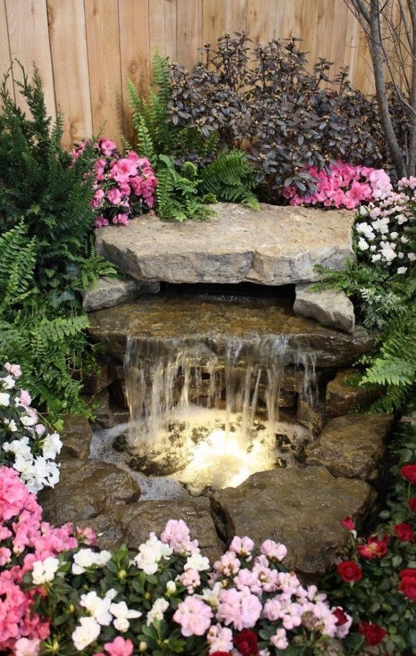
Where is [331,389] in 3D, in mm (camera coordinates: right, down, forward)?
(769, 382, 3678)

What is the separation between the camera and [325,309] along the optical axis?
380cm

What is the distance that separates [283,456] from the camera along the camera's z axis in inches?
152

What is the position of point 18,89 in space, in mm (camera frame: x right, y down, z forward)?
(-1341, -1691, 4176)

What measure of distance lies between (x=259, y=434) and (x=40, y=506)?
5.82ft

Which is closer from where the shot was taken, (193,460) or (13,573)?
(13,573)

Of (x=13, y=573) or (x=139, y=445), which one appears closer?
(x=13, y=573)

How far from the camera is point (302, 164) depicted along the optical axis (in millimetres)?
4434

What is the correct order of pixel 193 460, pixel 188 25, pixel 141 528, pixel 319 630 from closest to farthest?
pixel 319 630, pixel 141 528, pixel 193 460, pixel 188 25

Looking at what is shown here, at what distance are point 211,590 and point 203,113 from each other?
3.55 meters

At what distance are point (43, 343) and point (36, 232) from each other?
2.65 ft

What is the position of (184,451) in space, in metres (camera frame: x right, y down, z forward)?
(-0.16, 0.83, 3.97)

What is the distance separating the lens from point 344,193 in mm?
4738

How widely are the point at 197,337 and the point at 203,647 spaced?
2052 mm

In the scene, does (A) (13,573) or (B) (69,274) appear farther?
(B) (69,274)

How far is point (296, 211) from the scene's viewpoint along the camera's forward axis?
4594mm

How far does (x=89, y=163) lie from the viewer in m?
3.96

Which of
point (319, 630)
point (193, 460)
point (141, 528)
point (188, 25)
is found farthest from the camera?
point (188, 25)

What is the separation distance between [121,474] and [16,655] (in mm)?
1225

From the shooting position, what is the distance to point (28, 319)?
3.76 m

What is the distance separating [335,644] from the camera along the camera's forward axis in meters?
2.15

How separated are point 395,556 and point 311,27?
470 centimetres

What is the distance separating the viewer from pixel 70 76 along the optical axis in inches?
174
